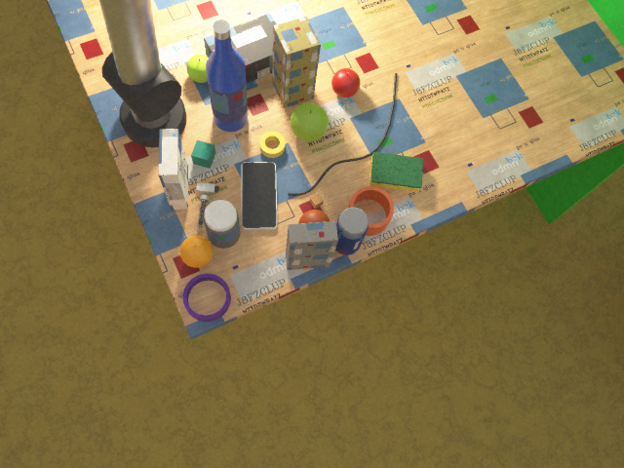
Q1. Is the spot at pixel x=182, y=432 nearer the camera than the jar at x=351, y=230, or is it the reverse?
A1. the jar at x=351, y=230

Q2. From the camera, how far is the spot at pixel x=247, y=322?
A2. about 188 centimeters

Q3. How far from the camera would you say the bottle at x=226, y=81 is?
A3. about 115 centimeters

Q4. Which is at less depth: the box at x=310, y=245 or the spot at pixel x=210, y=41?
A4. the box at x=310, y=245

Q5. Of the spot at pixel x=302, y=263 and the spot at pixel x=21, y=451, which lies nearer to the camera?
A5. the spot at pixel x=302, y=263

